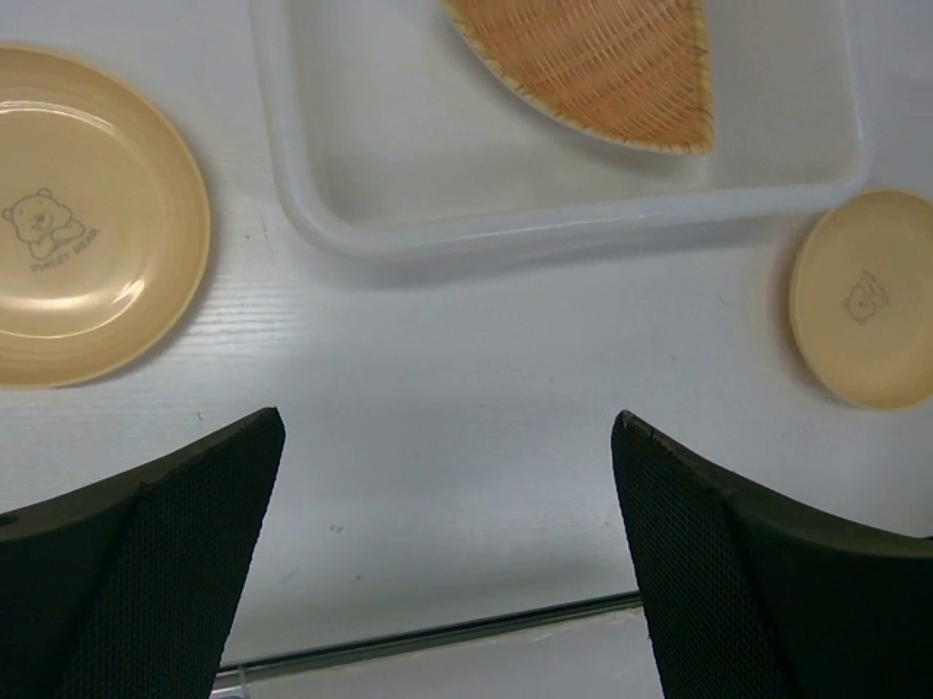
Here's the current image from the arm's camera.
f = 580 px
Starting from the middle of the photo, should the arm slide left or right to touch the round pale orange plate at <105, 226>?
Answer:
left
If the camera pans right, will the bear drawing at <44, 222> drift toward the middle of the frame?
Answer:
no
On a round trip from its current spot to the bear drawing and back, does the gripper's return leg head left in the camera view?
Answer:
no
